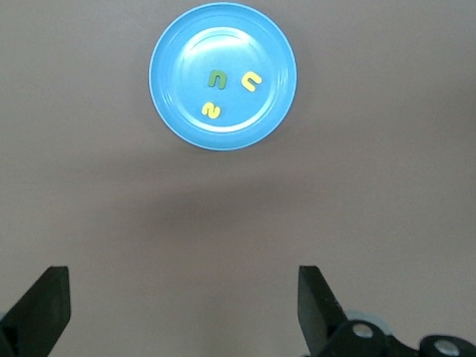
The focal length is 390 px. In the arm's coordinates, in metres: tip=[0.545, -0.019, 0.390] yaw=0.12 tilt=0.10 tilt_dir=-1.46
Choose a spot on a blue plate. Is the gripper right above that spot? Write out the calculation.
Blue plate: at (180, 63)
Where the gripper would land: (202, 120)
Offset right in the image ~ -0.028 m
Offset up in the image ~ 0.079 m
Image right, in the arm's axes = (cos(yaw), sin(yaw)) = (cos(0.12), sin(0.12)) = (0.993, 0.120)
Image up, in the arm's axes = (-sin(yaw), cos(yaw)) = (-0.120, 0.993)
Move = offset right * image right + offset up * image up = -0.028 * (0.993, 0.120) + 0.079 * (-0.120, 0.993) = (-0.037, 0.075) m
New position = tip + move = (0.545, -0.019) + (-0.037, 0.075) = (0.508, 0.056) m
Length of the move = sqrt((-0.037)**2 + 0.075**2) = 0.084 m
Lined up (within 0.02 m)? 0.084 >= 0.02, so no
